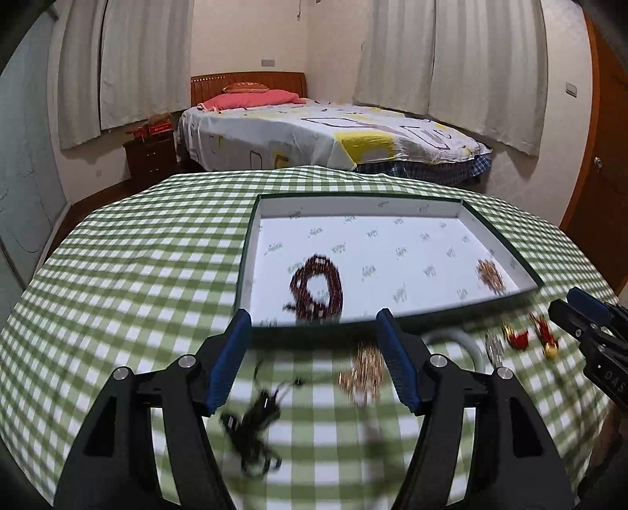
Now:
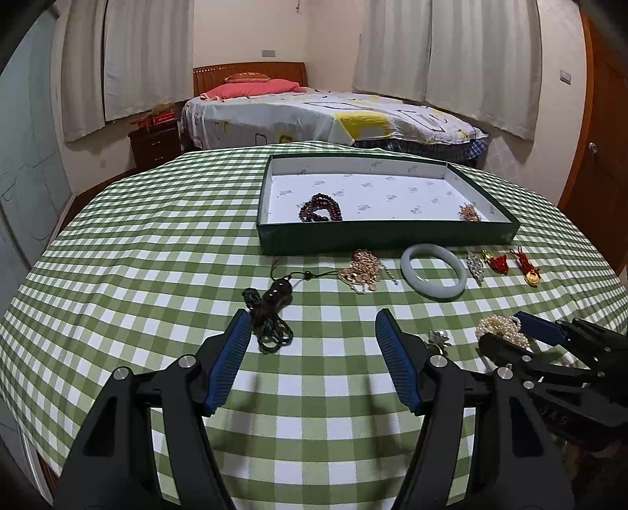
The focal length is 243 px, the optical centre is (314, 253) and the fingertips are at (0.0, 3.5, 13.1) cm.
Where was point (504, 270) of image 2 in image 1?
[523, 346]
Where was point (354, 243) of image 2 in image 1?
[357, 334]
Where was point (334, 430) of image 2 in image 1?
out of view
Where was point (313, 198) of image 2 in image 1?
[307, 262]
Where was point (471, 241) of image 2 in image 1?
[490, 310]
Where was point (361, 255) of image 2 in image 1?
[365, 354]
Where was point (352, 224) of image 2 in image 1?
[353, 322]
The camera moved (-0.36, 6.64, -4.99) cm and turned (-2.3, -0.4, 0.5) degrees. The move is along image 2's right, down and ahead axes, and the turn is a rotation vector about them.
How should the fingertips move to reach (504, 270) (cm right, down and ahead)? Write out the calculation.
Same point in image 1: (523, 346)
Lens distortion: too large to triangulate
Estimated depth ~ 21.0 cm
Right of the camera ~ 21.4 cm
Down from the camera ~ 1.9 cm
From the fingertips = (right, down, depth) - fingertips = (21.4, 1.9, 21.0) - (0.0, 3.5, 13.1) = (21.4, -1.6, 7.9) cm
Between the fingers? no
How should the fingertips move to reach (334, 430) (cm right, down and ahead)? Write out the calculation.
Same point in image 1: out of view, so can't triangulate
Estimated depth ~ 11.1 cm
Right of the camera ~ 1.2 cm
Down from the camera ~ 10.2 cm
From the fingertips = (right, down, depth) - fingertips = (1.2, 10.2, 11.1) - (0.0, 3.5, 13.1) = (1.2, 6.7, -2.0) cm
Between the fingers? no
